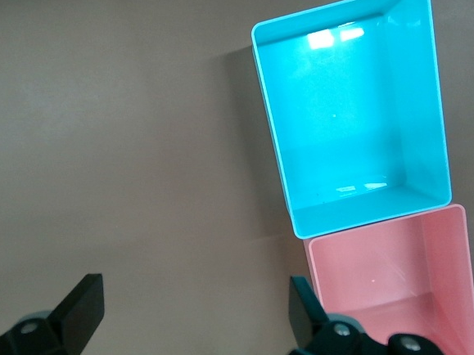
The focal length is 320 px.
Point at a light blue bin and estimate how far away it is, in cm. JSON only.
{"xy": [347, 68], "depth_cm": 52.9}
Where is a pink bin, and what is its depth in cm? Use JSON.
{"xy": [396, 275], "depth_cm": 59.2}
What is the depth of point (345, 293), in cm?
60.0
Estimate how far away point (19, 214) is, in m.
0.577
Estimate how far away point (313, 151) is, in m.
0.555
